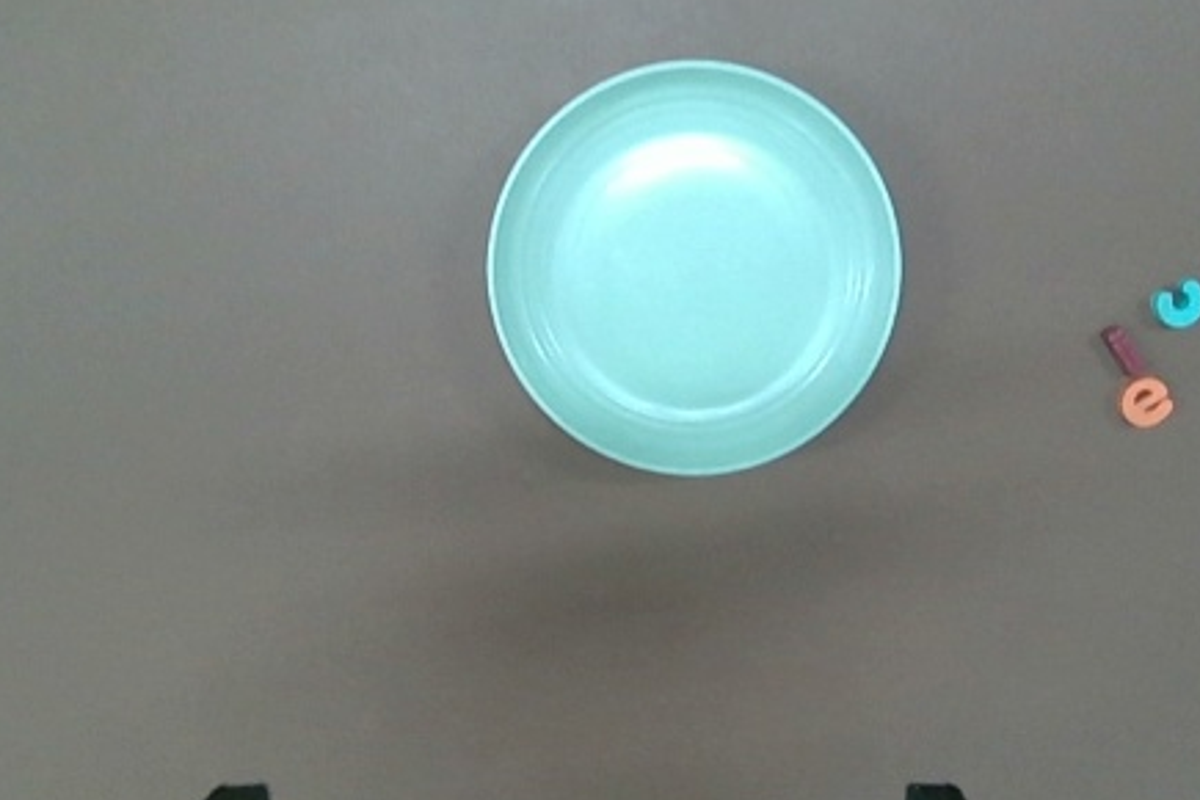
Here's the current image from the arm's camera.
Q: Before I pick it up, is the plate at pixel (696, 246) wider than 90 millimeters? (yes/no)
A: Yes.
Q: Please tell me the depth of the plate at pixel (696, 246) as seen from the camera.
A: The plate at pixel (696, 246) appears at a camera distance of 526 millimeters.
